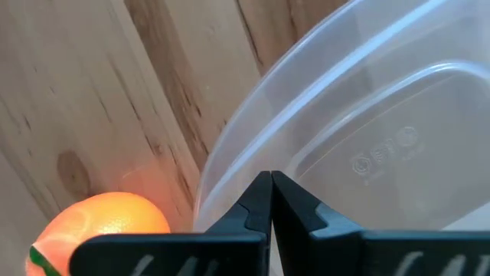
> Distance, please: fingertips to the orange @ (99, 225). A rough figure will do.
about 3 inches
